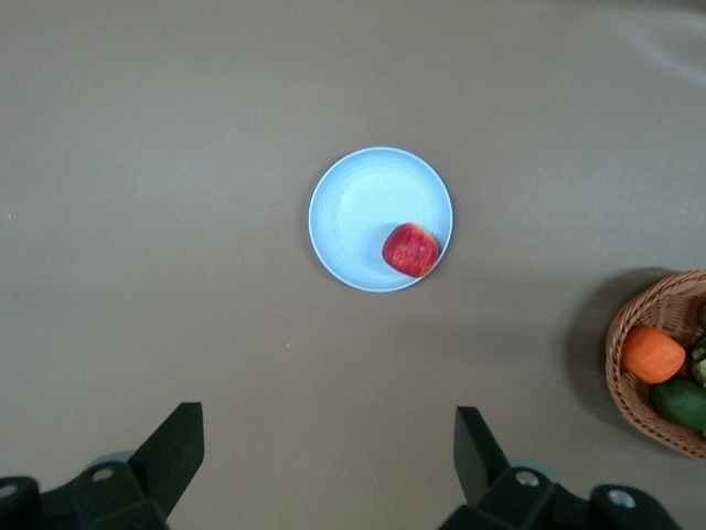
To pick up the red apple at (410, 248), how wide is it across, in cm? roughly 7.3 centimeters
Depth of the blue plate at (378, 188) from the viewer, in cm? roughly 60.4 centimeters
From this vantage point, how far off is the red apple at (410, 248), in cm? roughly 56.8 centimeters
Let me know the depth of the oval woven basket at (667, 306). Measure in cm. roughly 59.8 centimeters
